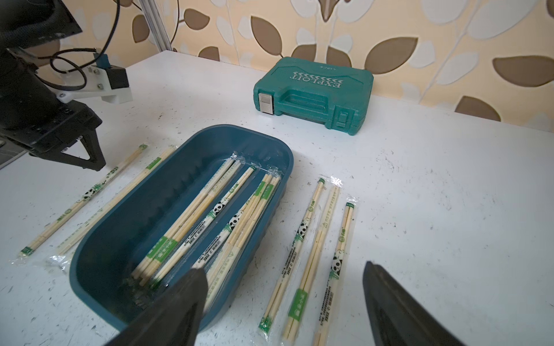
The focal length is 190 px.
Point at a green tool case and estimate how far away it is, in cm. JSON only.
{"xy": [314, 91], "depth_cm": 42.0}
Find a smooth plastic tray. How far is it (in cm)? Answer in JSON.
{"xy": [118, 242], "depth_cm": 23.0}
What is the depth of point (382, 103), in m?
0.488
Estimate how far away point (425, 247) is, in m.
0.260
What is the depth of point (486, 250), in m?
0.257
